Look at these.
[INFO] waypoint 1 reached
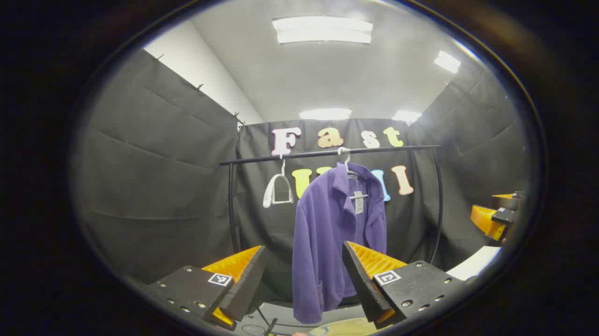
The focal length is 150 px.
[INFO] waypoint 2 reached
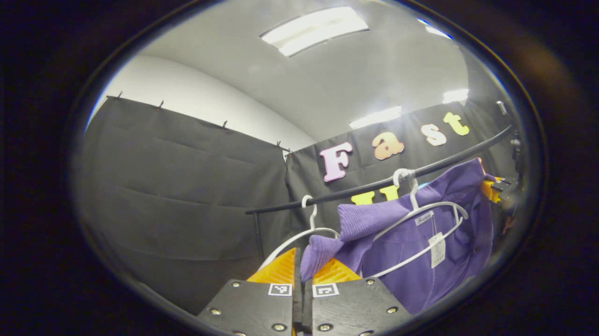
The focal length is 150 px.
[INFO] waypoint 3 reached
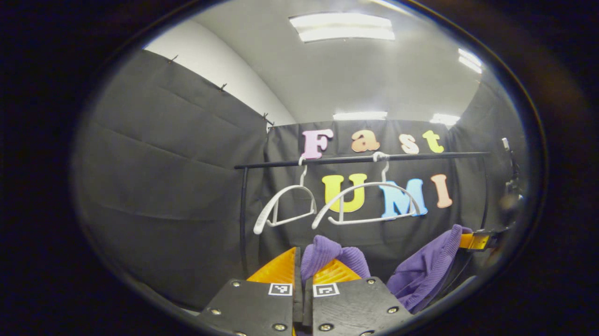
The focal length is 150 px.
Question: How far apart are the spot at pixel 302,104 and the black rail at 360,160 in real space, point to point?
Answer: approximately 280 centimeters

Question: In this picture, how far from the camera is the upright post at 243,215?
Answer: approximately 52 centimeters

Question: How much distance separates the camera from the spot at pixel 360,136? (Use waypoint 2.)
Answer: approximately 114 centimeters

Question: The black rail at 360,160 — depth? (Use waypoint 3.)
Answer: approximately 40 centimeters

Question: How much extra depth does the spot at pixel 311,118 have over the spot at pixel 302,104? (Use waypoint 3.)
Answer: approximately 47 centimeters

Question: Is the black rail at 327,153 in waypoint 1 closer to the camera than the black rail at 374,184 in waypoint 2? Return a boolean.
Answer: false

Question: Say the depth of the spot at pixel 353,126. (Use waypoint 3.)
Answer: approximately 125 centimeters

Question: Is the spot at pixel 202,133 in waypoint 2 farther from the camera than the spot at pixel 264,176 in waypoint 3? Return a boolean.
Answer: false

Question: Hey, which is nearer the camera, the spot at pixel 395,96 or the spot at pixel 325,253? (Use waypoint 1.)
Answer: the spot at pixel 325,253

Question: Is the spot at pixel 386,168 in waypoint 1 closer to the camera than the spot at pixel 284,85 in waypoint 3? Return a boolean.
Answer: true

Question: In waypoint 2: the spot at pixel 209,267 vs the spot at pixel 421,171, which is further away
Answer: the spot at pixel 209,267

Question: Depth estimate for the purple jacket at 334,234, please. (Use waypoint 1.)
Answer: approximately 40 centimeters

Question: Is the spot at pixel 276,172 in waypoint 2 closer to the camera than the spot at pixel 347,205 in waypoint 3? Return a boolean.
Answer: false

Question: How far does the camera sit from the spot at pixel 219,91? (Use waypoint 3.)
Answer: approximately 96 centimeters

